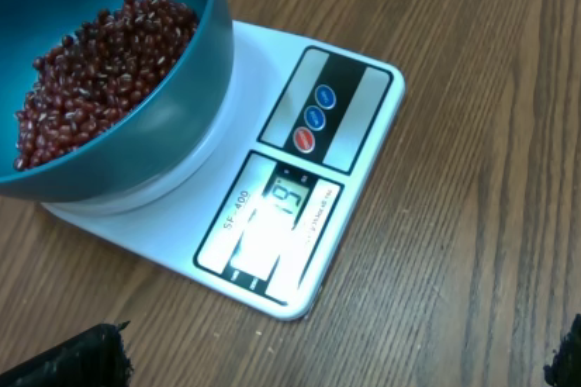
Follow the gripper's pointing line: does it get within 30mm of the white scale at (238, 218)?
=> no
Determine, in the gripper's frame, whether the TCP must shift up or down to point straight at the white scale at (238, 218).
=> In the tool frame, the vertical direction toward the white scale at (238, 218) is down.
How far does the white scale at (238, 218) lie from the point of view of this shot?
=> The camera is 236mm from the white scale at (238, 218).
